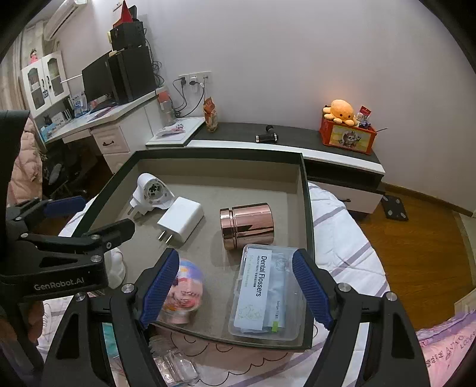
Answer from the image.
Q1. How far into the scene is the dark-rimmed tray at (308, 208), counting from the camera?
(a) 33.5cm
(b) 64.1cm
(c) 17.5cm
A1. c

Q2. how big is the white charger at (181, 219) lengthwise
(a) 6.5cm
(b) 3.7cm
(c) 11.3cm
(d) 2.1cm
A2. a

